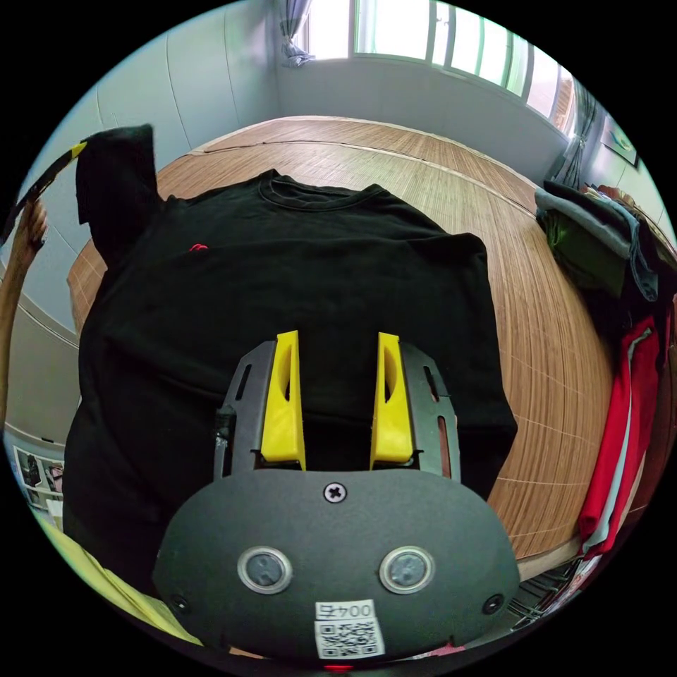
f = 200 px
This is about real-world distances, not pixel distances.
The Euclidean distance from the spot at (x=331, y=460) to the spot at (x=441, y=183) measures 90.7 cm.
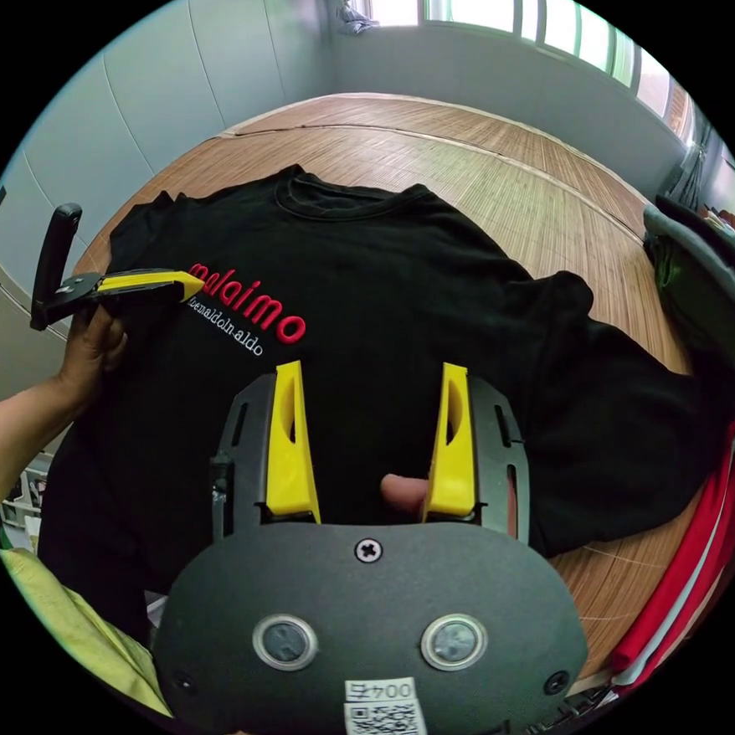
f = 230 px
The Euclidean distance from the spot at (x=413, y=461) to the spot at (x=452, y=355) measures 13.5 cm.
